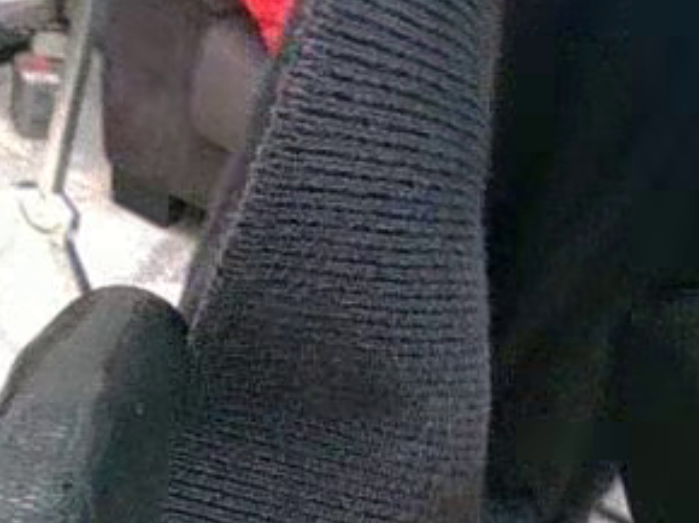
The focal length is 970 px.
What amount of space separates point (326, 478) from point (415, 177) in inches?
1.23

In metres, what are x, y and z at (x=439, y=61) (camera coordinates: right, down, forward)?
(0.008, -0.018, 0.087)

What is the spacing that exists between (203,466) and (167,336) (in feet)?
0.047

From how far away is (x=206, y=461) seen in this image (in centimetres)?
9.3

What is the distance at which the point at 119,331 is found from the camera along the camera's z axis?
84 millimetres

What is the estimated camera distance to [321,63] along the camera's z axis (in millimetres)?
85

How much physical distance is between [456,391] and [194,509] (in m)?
0.029

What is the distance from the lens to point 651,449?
0.089 metres

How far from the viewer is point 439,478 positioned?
0.098 metres

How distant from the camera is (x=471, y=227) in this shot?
0.094 metres

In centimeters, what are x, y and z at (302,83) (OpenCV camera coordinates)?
(-0.4, -1.6, 8.6)

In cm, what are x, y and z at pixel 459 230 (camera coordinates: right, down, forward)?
(1.0, -0.3, 9.3)

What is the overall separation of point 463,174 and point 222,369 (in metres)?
0.030

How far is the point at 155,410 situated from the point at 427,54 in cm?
3.9

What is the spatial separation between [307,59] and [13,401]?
0.038 m

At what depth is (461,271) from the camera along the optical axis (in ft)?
0.310

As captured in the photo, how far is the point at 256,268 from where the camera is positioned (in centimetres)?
8.9

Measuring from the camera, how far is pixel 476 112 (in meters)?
0.090
